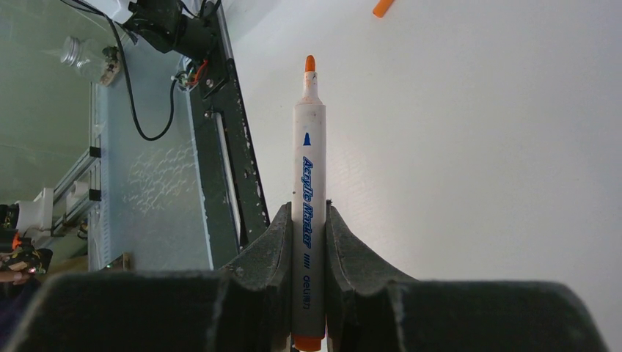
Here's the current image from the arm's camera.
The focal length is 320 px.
Which is the far one, point (439, 195) or point (546, 254)? Reply in plain English.
Point (439, 195) is the more distant one.
Guess how far point (414, 219) is from the lens. Reply in plain English.
12.2 in from the camera.
What's farther from the viewpoint: point (183, 186) or point (438, 52)? Reply in plain English.
Point (183, 186) is farther.
So which is further, point (348, 14) or point (574, 116)? Reply in plain English.
Probably point (348, 14).
dist point (574, 116) to point (183, 186)? Reply in plain English.
Roughly 21.1 in in a straight line.
